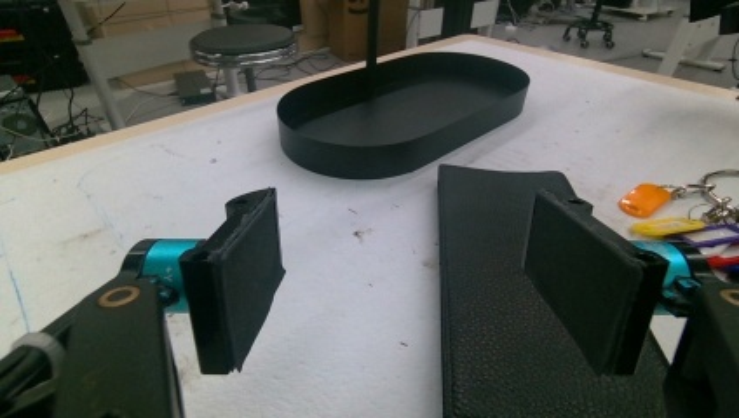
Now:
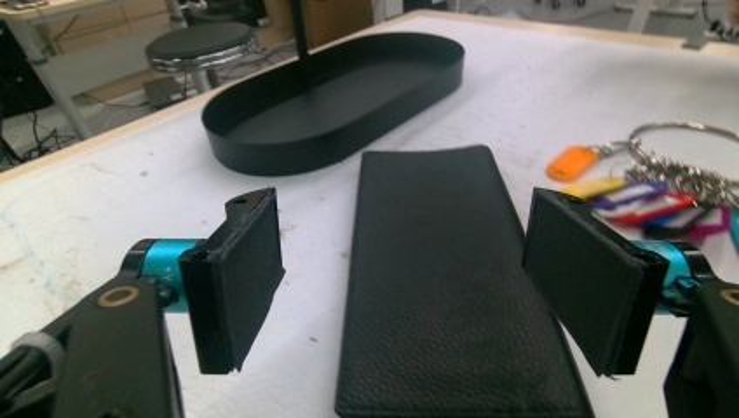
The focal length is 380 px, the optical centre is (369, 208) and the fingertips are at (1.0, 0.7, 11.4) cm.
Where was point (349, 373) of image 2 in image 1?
[456, 381]
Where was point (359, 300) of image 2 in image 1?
[455, 308]
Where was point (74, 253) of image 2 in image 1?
[151, 230]
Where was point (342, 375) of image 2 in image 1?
[448, 382]
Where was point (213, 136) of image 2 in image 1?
[285, 131]
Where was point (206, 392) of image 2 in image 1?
[299, 383]
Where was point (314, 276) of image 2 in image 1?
[397, 280]
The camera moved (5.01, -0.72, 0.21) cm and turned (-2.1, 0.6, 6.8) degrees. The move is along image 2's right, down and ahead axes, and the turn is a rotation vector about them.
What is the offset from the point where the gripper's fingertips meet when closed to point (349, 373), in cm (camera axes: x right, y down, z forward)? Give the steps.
Same point in image 1: (456, 381)
Lens distortion: small
With the camera's turn undone = (456, 381) rotated by (2.1, -0.6, -6.8) degrees = (469, 353)
Disparity in x = 469 − 349 = 120 px
Pixels from centre = 469 − 369 = 100 px
Depth = (focal length × move right − pixels from centre × move ahead) ÷ disparity = (380 × 5.01 − 100 × 0.21) ÷ 120 = (1903.8 − 21) ÷ 120 = 1882.8 ÷ 120 = 15.7 cm
Right of the camera = (x − centre x) × depth ÷ focal length = (349 − 369) × 15.7 ÷ 380 = -0.8 cm
Down from the camera = (y − centre y) × depth ÷ focal length = (373 − 208) × 15.7 ÷ 380 = 6.8 cm
Offset = (right, down, depth) − fingertips = (-0.8, 6.8, 15.7) − (1.0, 0.7, 11.4) = (-1.8, 6.1, 4.3) cm
Between the fingers? no
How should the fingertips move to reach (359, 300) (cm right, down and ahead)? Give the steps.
Same point in image 1: (455, 308)
Lens distortion: small
With the camera's turn undone = (455, 308) rotated by (2.1, -0.6, -6.8) degrees = (460, 283)
Disparity in x = 460 − 359 = 101 px
Pixels from centre = 460 − 369 = 91 px
Depth = (focal length × move right − pixels from centre × move ahead) ÷ disparity = (380 × 5.01 − 91 × 0.21) ÷ 101 = (1903.8 − 19.11) ÷ 101 = 1884.69 ÷ 101 = 18.7 cm
Right of the camera = (x − centre x) × depth ÷ focal length = (359 − 369) × 18.7 ÷ 380 = -0.5 cm
Down from the camera = (y − centre y) × depth ÷ focal length = (300 − 208) × 18.7 ÷ 380 = 4.5 cm
Offset = (right, down, depth) − fingertips = (-0.5, 4.5, 18.7) − (1.0, 0.7, 11.4) = (-1.5, 3.8, 7.3) cm
Between the fingers? no
